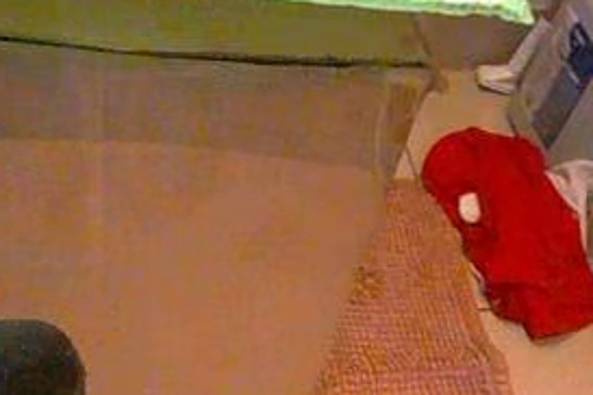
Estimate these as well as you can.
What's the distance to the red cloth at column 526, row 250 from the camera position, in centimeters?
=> Roughly 88.2 cm from the viewpoint.
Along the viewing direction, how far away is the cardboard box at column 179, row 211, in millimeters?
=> That's 316 mm.
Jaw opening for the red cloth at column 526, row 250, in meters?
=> Best guess: 0.119 m.
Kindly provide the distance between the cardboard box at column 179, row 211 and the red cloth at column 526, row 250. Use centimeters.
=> Best guess: 63.5 cm.
